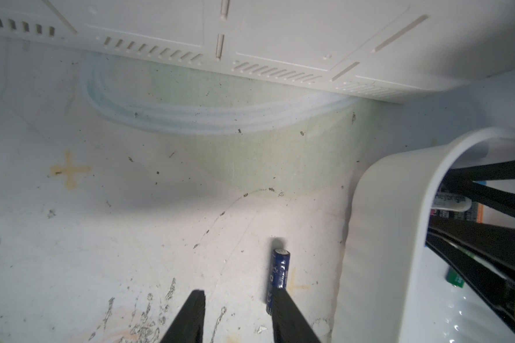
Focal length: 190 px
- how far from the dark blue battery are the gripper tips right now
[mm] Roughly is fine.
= 62
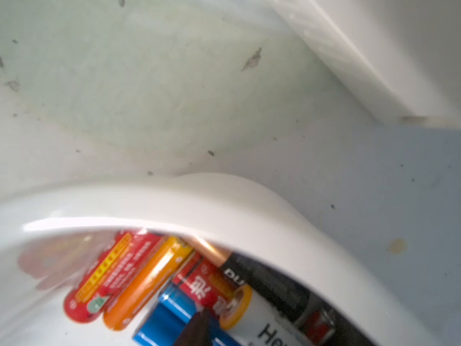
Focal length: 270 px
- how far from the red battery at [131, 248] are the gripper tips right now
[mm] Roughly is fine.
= 51
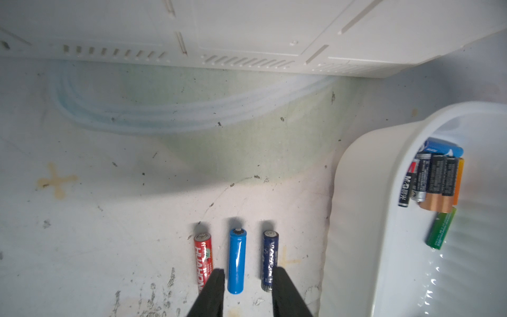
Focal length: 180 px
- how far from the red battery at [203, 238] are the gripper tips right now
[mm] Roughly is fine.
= 55
